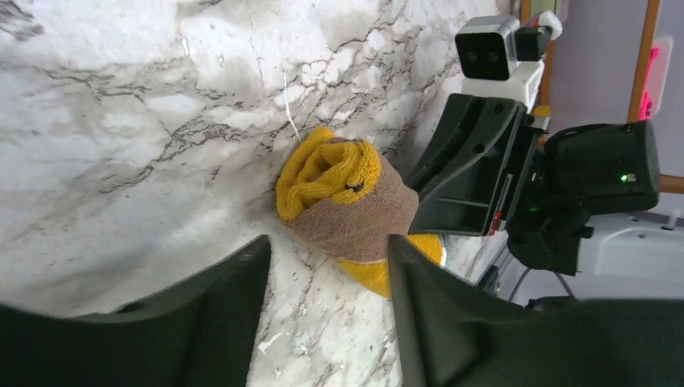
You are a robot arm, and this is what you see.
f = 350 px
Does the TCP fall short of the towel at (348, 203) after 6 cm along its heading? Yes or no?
no
